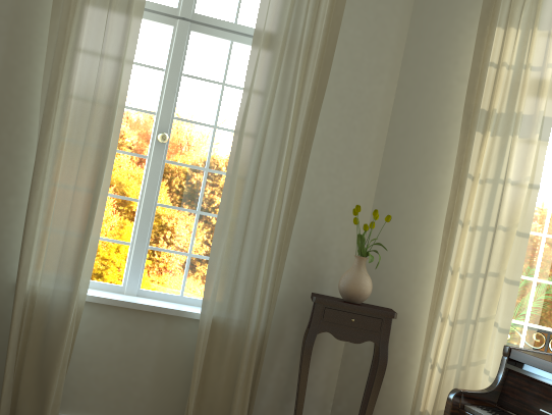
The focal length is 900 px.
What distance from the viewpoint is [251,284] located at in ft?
18.5

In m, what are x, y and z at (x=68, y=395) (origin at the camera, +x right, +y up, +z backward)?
(-1.28, -1.16, -5.48)

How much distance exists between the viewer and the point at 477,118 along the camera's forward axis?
18.7ft

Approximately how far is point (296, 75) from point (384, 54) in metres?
0.74

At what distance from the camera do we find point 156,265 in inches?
234

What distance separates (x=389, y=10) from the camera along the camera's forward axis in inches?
238

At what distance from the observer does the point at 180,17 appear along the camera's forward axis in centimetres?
592

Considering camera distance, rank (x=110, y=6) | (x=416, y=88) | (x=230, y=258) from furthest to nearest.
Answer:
(x=416, y=88) → (x=230, y=258) → (x=110, y=6)

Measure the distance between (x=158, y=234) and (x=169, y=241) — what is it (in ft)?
0.30

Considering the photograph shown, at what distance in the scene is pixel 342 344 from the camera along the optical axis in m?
6.07

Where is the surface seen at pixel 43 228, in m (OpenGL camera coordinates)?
(-1.37, -0.13, -5.24)

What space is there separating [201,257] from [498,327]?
6.37 feet

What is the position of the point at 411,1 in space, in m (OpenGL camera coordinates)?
(0.89, 1.36, -6.10)

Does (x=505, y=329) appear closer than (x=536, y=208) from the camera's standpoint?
Yes

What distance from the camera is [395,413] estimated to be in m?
5.89

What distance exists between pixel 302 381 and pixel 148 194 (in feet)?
5.12

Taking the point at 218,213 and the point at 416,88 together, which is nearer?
the point at 218,213

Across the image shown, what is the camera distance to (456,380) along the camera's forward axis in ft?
18.3

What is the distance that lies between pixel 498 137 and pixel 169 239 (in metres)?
2.17

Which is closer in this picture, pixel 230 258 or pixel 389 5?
pixel 230 258

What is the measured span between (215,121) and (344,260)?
4.13 feet

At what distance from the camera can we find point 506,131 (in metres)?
5.59

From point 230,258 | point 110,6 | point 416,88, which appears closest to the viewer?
point 110,6
